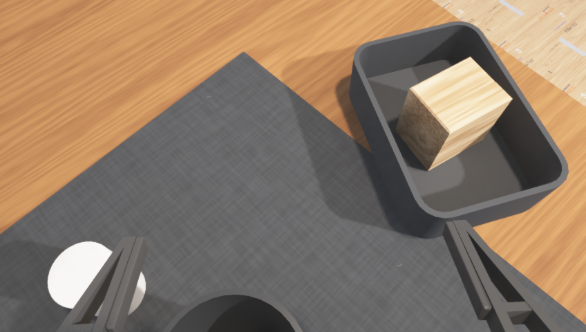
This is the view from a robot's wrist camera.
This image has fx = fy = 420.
1. Please identify which of the surface at column 517, row 223 and the cylinder located at column 81, row 274 is nearest the camera.
Options: the cylinder located at column 81, row 274 | the surface at column 517, row 223
the cylinder located at column 81, row 274
2. what is distance of the block located at column 450, row 112 to the camera
Options: 288 mm | 512 mm
288 mm
3. What distance separates the tray located at column 470, row 171 from the camera?
Options: 697 mm | 332 mm | 1461 mm
332 mm
4. Tell me the distance from the camera to the surface at column 354, row 211.
Options: 324 mm | 195 mm | 537 mm | 893 mm
324 mm
5. Where along the depth axis is the surface at column 473, row 330, counting from the camera?
Options: 282 mm | 72 mm | 143 mm | 36 mm
282 mm
6. whats closer to the camera the surface at column 379, row 306 or the surface at column 553, row 24
Options: the surface at column 379, row 306 | the surface at column 553, row 24
the surface at column 379, row 306
7. What's the range from the camera to the surface at column 324, row 172?
Options: 339 mm | 571 mm
339 mm
